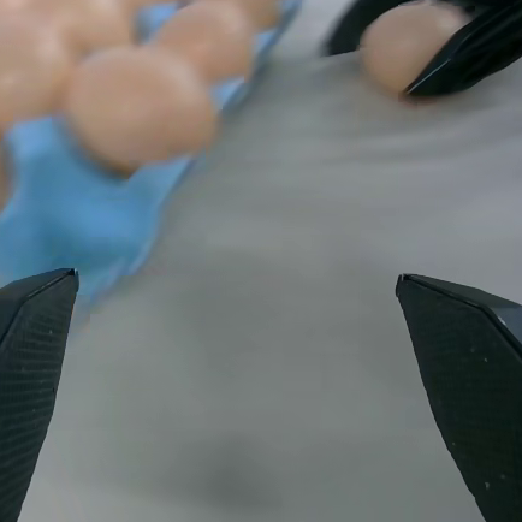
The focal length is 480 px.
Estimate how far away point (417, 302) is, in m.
0.095
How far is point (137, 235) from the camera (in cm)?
14.8
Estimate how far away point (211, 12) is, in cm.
18.7
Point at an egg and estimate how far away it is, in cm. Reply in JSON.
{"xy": [140, 108], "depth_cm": 14.8}
